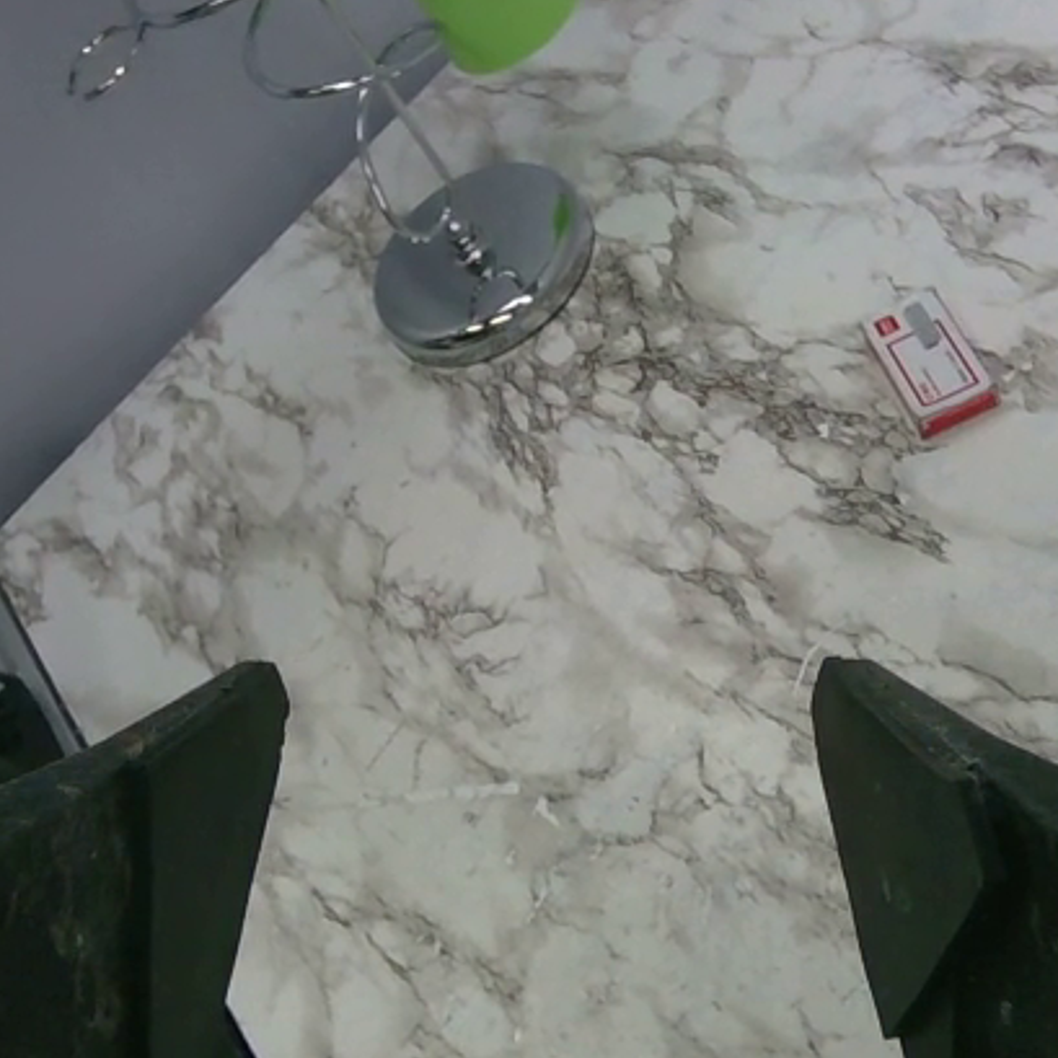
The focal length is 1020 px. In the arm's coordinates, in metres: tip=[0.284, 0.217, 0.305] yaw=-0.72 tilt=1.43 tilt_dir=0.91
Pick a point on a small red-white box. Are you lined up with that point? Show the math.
Small red-white box: at (942, 384)
Spot straight below the gripper: (870, 959)
Error right in the image ≈ 0.071 m
Error up in the image ≈ 0.236 m
Image right, in the arm's axes = (cos(yaw), sin(yaw)) = (cos(-0.72), sin(-0.72)) = (0.752, -0.659)
Image up, in the arm's axes = (-sin(yaw), cos(yaw)) = (0.659, 0.752)
Move = error right × image right + error up × image up = 0.071 × (0.752, -0.659) + 0.236 × (0.659, 0.752) = (0.209, 0.131) m
Target = tip + move = (0.284, 0.217) + (0.209, 0.131) = (0.493, 0.348) m
Distance to move = √(0.209² + 0.131²) = 0.247 m
Lined up (within 0.02 m)? 0.247 ≥ 0.02, so no
